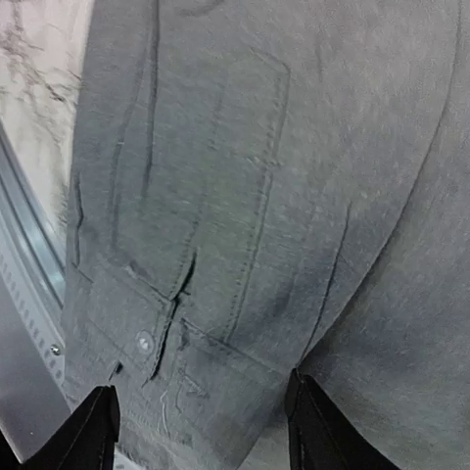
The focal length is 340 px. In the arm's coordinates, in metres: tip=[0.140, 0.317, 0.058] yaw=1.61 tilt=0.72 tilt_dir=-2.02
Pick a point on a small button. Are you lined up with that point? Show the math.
Small button: at (144, 341)
Where the gripper would land, going straight down: (256, 352)
Gap right in the picture ~ -0.062 m
Gap up in the picture ~ -0.013 m, ignoring height (the point only appears above the landing spot because of the viewpoint)
Picture right, in the arm's axes = (cos(yaw), sin(yaw)) = (cos(1.61), sin(1.61)) = (-0.039, 0.999)
Picture up, in the arm's axes = (-sin(yaw), cos(yaw)) = (-0.999, -0.039)
Move = gap right * picture right + gap up * picture up = -0.062 * (-0.039, 0.999) + (-0.013) * (-0.999, -0.039) = (0.015, -0.061) m
New position = tip + move = (0.140, 0.317) + (0.015, -0.061) = (0.155, 0.256) m
Distance to move = sqrt(0.015**2 + (-0.061)**2) = 0.063 m
Lined up (within 0.02 m)? 0.063 >= 0.02, so no
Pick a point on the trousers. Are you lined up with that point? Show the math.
Trousers: at (277, 176)
Where the gripper would land, going straight down: (256, 352)
Gap right in the picture ~ 0.006 m
Gap up in the picture ~ 0.067 m
Picture right, in the arm's axes = (cos(yaw), sin(yaw)) = (cos(1.61), sin(1.61)) = (-0.039, 0.999)
Picture up, in the arm's axes = (-sin(yaw), cos(yaw)) = (-0.999, -0.039)
Move = gap right * picture right + gap up * picture up = 0.006 * (-0.039, 0.999) + 0.067 * (-0.999, -0.039) = (-0.067, 0.003) m
New position = tip + move = (0.140, 0.317) + (-0.067, 0.003) = (0.073, 0.320) m
Distance to move = sqrt((-0.067)**2 + 0.003**2) = 0.067 m
Lined up (within 0.02 m)? 0.067 >= 0.02, so no
